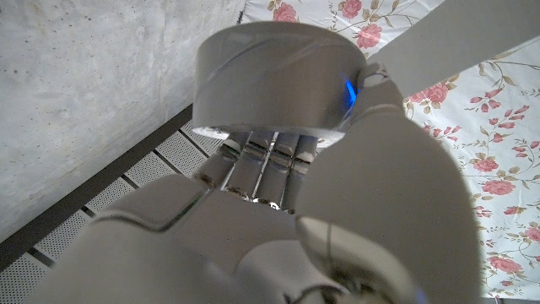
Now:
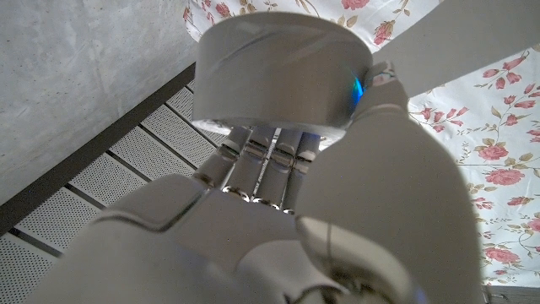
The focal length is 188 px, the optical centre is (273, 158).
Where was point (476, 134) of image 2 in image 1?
[469, 149]
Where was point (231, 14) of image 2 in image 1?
hidden
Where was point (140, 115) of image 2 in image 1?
[180, 121]
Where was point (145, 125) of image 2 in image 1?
[184, 130]
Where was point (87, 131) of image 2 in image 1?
[141, 132]
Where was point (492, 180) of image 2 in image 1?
[487, 190]
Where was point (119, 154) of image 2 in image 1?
[162, 153]
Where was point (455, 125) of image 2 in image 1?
[451, 140]
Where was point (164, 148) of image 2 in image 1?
[198, 150]
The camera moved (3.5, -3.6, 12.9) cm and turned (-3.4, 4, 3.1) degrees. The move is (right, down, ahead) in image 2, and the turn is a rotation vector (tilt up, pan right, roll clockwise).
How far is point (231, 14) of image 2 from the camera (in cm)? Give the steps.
Same point in image 1: hidden, so can't triangulate
Depth ≈ 56.0 cm
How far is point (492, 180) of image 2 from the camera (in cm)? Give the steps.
Same point in image 1: (487, 190)
Lens distortion: small
Corrected for the turn = (487, 190) rotated by (3.4, -4, -3.1) degrees = (459, 166)
Parallax in x = 459 - 492 = -33 px
Pixels from centre = 459 - 273 = 186 px
Depth = (focal length * move right - pixels from centre * move ahead) / parallax = (188 * 3.5 - 186 * 12.9) / (-33) = (658 - 2399.4) / (-33) = -1741.4 / (-33) = 52.8 cm
